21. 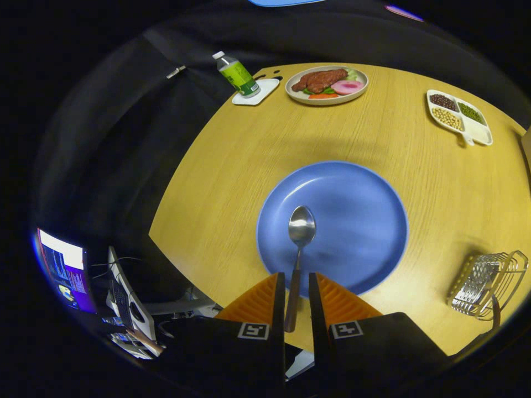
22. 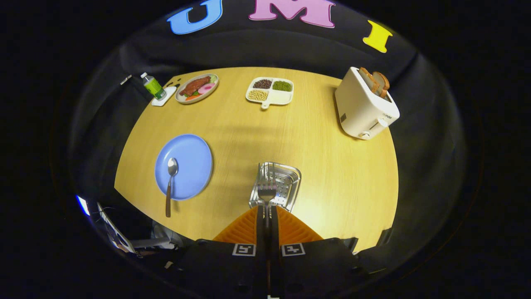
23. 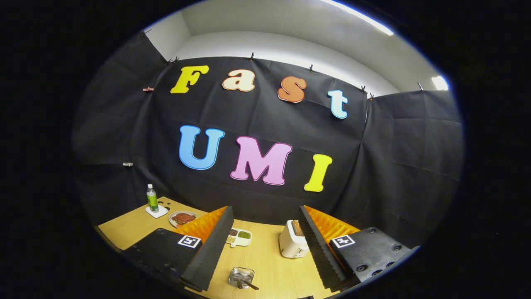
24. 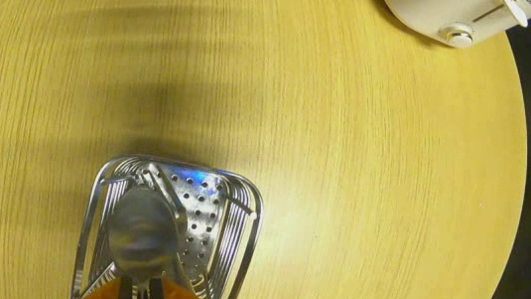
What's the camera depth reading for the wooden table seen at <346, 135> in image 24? Around 25.5 cm
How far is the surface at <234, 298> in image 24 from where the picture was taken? Around 22.2 cm
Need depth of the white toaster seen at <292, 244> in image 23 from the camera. Around 44.1 cm
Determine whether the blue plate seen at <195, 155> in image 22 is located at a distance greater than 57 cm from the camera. No
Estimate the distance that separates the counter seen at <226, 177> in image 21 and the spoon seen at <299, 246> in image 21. Around 22.9 cm
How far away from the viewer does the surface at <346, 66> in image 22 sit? Around 47.1 cm
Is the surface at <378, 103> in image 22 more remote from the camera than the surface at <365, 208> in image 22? No
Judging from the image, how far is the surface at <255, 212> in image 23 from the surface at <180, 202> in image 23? Around 58.6 cm
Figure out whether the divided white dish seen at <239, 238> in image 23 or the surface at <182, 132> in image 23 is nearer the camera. The divided white dish seen at <239, 238> in image 23
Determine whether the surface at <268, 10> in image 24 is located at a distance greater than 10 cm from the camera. Yes
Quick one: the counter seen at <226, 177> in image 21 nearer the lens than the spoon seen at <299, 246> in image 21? No
